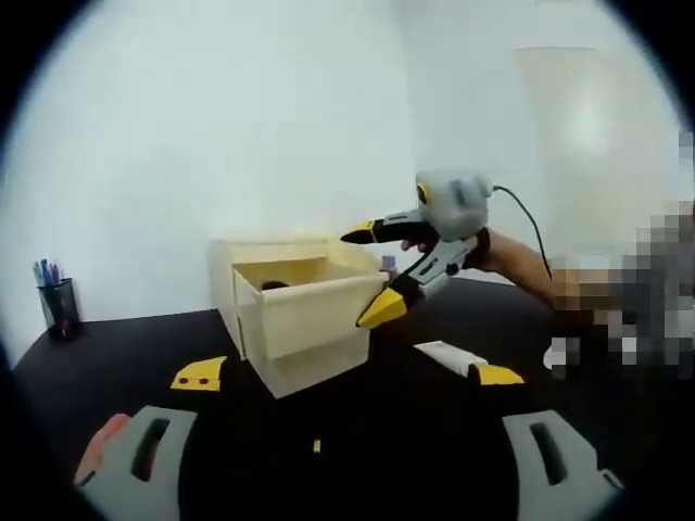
depth of pixel (203, 134)
(Unit: centimeters)
Answer:
Around 35.6 centimeters.
Pick the nearer of pixel (483, 339) and the worktop at (434, 434).
Answer:
The worktop at (434, 434).
What is the direct line distance between the worktop at (434, 434) and pixel (350, 351) (centimeters)?
Answer:
Around 12.4 centimeters.
Pixel (350, 351) is how far from the camera (centimeters)?
Answer:
Around 23.0 centimeters.
What is the depth value of pixel (318, 381) (centimeters)?
Answer:
Around 21.2 centimeters.
Let me know the depth of pixel (333, 242). (Unit: centimeters)
Answer:
Around 48.0 centimeters.
